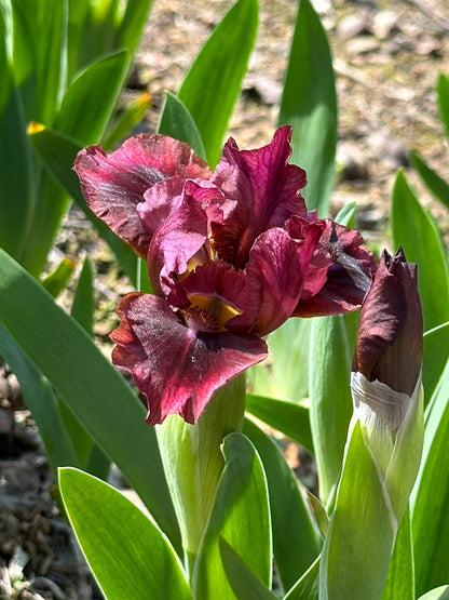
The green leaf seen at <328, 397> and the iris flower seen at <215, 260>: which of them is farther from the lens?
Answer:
The green leaf.
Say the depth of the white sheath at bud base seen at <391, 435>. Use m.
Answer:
Roughly 0.305m.
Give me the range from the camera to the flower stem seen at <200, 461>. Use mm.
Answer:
Roughly 337mm.
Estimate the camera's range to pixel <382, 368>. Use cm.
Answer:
Roughly 29.8cm.
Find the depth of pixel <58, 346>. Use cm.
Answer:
Roughly 37.3cm.
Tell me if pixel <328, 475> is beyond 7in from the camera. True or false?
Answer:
True.
